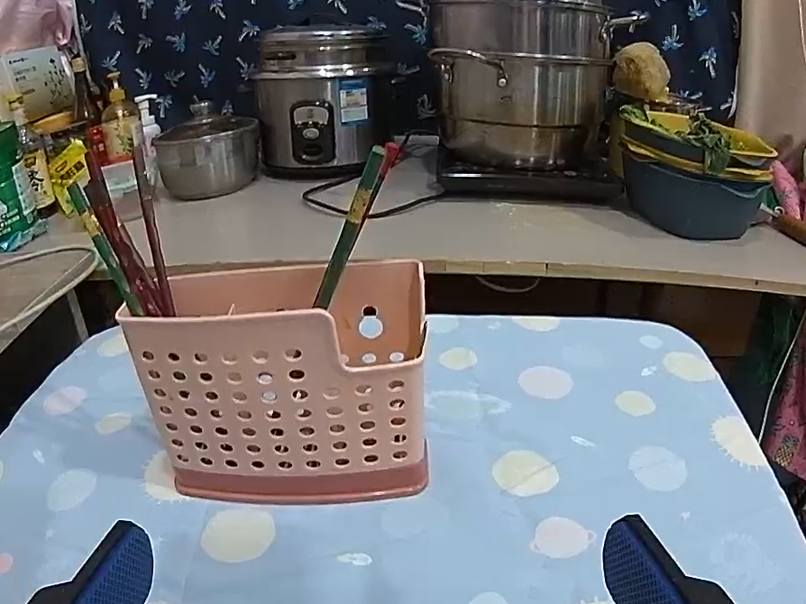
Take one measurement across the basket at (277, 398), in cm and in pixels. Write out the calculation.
Actual size ≈ 16.2 cm
Edge pixels: (268, 268), (280, 502)
Size in the image = √((280 - 268)² + (502 - 268)²) = 234 px
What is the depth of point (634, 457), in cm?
38.9
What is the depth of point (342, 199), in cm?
81.1
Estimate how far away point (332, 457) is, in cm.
36.2
